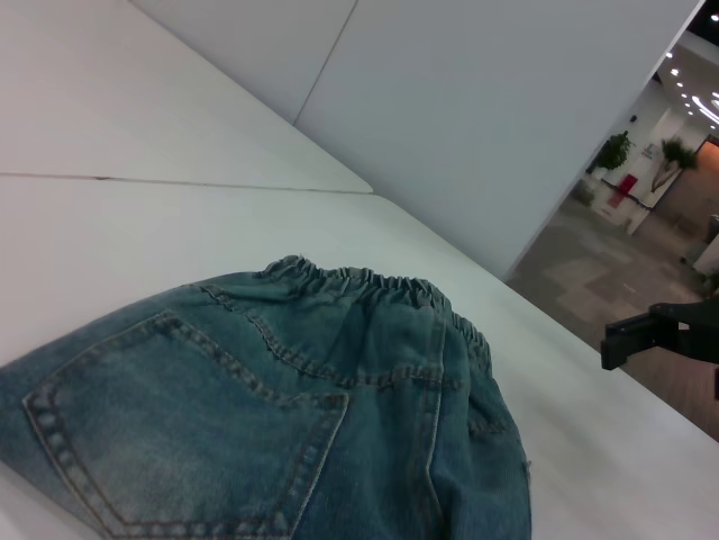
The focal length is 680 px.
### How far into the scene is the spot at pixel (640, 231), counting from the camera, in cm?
Depth: 701.5 centimetres.

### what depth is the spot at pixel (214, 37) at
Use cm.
About 107.9 centimetres from the camera.

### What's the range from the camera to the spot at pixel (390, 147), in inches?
Around 37.8 inches.

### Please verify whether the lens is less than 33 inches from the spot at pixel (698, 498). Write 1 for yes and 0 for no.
1

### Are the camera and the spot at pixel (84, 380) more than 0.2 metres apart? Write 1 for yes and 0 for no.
1

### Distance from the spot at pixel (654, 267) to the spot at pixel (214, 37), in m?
My estimate is 5.903 metres.

